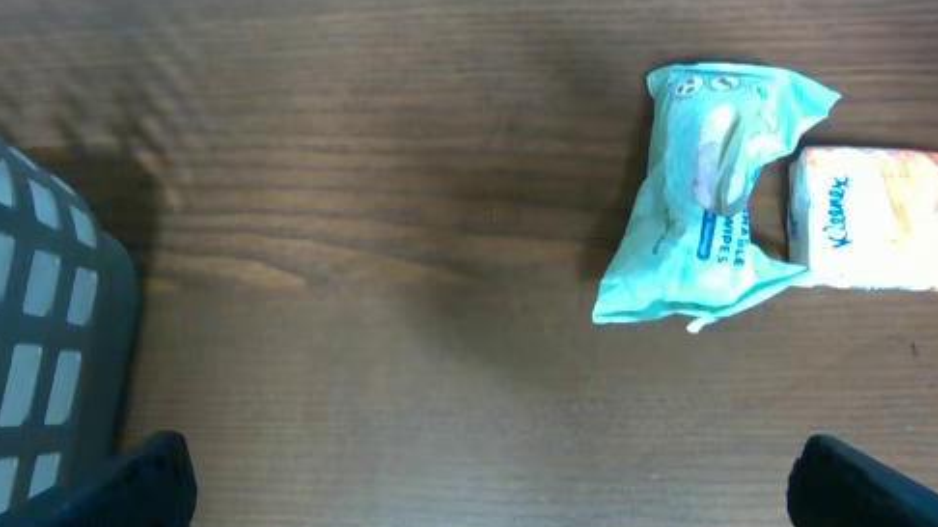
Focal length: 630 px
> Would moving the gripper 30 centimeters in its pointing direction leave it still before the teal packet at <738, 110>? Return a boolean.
False
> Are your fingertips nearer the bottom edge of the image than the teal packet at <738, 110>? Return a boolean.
True
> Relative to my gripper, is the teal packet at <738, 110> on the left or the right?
Right
